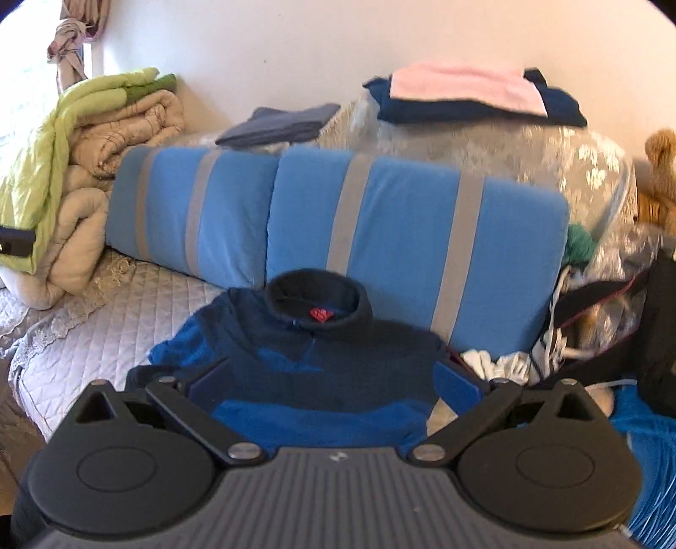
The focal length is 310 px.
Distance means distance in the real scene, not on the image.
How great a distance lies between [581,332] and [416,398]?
31.5 cm

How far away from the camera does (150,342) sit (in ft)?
1.98

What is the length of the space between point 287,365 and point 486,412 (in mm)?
521

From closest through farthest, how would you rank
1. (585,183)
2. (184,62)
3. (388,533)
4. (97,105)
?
(388,533) < (585,183) < (97,105) < (184,62)

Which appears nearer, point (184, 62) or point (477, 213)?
point (477, 213)

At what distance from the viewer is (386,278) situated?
574 mm

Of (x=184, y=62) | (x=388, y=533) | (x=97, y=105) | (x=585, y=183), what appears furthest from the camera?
(x=184, y=62)

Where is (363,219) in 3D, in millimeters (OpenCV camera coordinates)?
(50, -125, 569)

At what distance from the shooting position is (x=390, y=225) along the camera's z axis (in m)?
0.55

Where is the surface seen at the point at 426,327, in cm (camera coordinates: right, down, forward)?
(16.6, 7.4, 56.7)

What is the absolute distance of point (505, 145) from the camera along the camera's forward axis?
0.51 metres

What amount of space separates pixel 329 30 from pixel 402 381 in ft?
2.96

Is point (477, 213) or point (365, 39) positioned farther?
point (365, 39)

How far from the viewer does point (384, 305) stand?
23.27 inches

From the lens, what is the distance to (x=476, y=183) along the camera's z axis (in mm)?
492

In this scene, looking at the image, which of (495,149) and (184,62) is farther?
(184,62)

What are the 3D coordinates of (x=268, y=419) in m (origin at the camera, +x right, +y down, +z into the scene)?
(-0.099, 0.193, 0.426)

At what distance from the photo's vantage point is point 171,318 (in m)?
0.68

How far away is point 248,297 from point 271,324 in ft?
0.31

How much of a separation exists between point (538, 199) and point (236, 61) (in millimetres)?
988

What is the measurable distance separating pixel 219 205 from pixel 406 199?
1.408 ft

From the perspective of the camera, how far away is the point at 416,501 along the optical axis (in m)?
0.04

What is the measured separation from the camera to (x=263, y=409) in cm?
44.0
